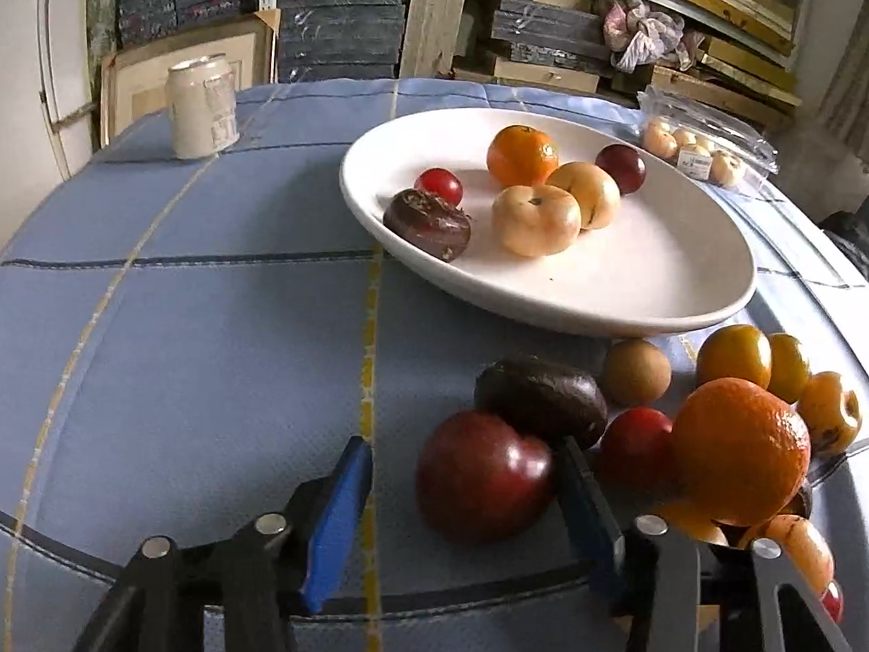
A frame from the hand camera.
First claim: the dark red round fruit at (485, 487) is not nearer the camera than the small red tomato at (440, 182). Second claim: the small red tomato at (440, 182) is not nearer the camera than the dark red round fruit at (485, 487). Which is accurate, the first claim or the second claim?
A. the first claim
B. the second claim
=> B. the second claim
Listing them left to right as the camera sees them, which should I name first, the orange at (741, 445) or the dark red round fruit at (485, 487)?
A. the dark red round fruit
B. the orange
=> A. the dark red round fruit
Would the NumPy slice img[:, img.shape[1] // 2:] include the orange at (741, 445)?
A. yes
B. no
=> A. yes
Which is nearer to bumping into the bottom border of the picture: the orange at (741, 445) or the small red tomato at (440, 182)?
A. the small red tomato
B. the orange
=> B. the orange
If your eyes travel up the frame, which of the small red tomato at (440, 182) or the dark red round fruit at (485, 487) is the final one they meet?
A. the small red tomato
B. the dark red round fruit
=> A. the small red tomato
